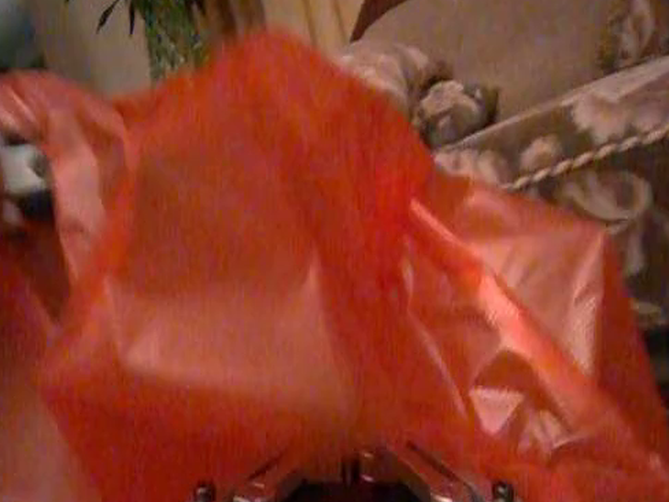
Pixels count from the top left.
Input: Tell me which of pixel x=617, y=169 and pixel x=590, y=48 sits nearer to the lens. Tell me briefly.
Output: Pixel x=617, y=169, by the look of it.
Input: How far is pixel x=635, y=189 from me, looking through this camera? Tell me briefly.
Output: Close to 53.8 cm.
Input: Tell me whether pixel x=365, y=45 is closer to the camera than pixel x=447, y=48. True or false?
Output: True.
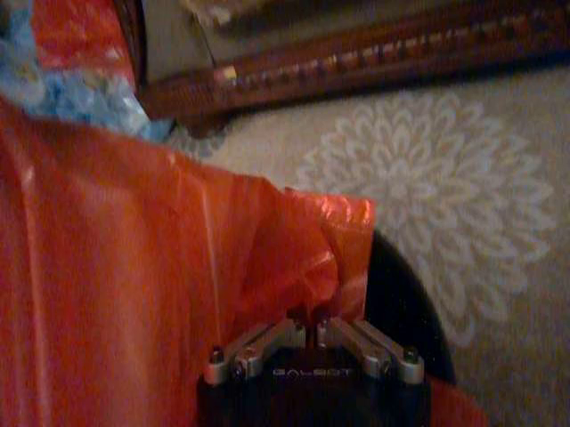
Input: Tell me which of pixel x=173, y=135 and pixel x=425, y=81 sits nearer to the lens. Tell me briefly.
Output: Pixel x=425, y=81, by the look of it.
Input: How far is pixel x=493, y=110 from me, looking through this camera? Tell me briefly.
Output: Close to 55.6 cm.
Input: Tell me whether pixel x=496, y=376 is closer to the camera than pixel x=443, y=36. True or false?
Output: True.
